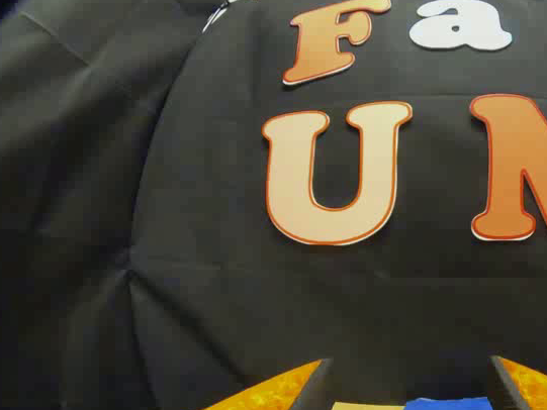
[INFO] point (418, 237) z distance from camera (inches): 19.4
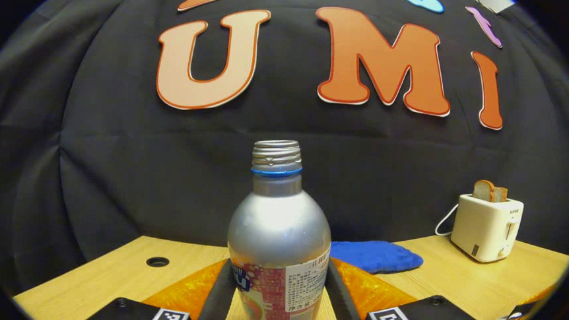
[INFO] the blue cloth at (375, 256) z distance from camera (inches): 13.9
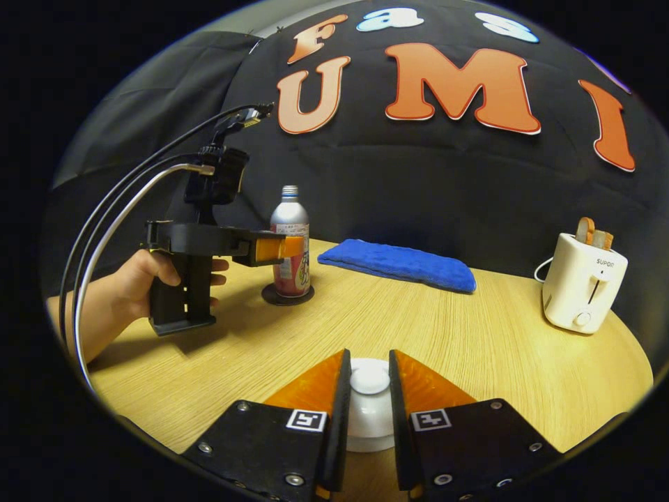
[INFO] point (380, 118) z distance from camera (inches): 19.1
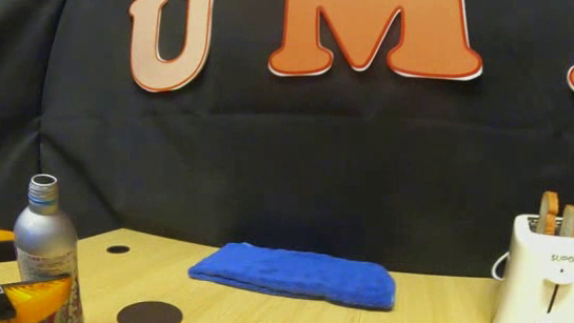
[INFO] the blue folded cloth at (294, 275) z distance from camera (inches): 21.7
